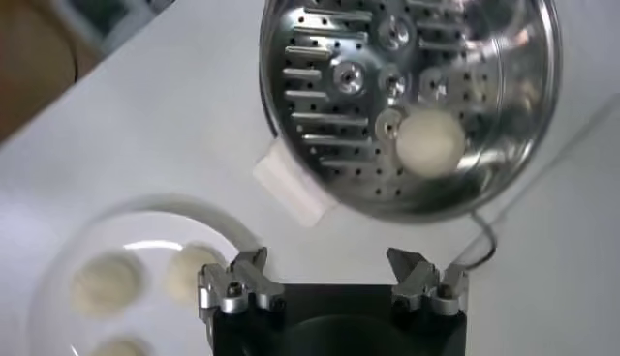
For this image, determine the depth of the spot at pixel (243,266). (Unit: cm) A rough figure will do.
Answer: The spot at pixel (243,266) sits about 17 cm away.
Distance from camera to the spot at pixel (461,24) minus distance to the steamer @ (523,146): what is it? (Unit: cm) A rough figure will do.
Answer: The spot at pixel (461,24) is 6 cm farther back.
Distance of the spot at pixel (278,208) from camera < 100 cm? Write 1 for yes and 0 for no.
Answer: 1
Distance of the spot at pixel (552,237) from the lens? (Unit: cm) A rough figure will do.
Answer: Looks like 57 cm.
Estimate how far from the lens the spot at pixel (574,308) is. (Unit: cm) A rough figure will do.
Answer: About 59 cm from the camera.
